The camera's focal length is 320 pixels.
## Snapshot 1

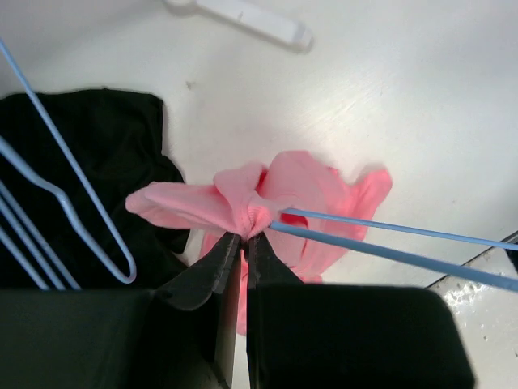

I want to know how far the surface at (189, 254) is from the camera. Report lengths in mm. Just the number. 466
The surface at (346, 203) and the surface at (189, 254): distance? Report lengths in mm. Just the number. 241
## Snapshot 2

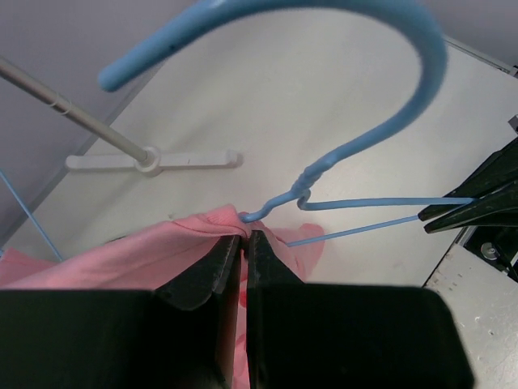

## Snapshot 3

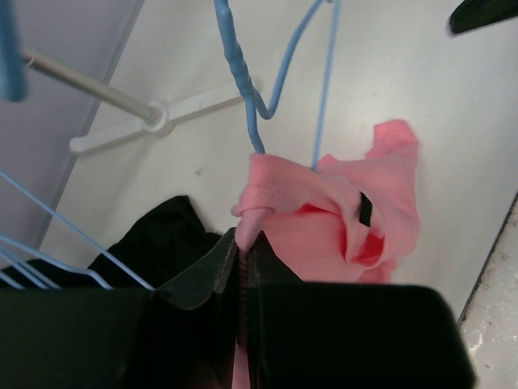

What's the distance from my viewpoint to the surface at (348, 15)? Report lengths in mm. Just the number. 499
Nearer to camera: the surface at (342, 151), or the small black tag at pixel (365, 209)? small black tag at pixel (365, 209)
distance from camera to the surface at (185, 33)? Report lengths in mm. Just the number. 580
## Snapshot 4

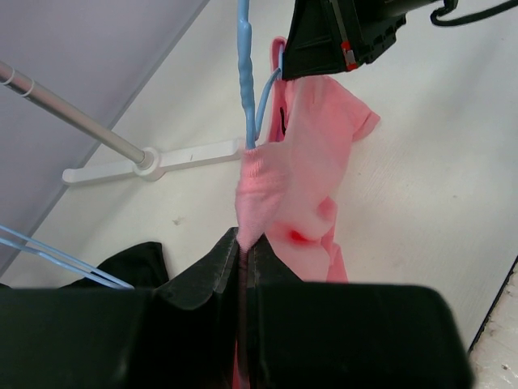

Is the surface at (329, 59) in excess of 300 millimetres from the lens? nope
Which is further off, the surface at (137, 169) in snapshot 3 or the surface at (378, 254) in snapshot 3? surface at (137, 169) in snapshot 3
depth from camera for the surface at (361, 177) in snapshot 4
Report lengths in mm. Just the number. 480
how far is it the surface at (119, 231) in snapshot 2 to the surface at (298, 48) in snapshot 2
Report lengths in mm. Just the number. 543
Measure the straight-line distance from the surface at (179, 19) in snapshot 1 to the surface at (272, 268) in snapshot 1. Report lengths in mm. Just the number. 452
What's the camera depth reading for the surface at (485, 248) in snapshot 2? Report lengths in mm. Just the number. 531
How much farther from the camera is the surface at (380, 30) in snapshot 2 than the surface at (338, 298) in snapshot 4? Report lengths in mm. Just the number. 639
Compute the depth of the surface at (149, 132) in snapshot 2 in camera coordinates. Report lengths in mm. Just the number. 689
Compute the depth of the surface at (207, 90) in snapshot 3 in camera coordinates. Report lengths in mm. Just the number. 556
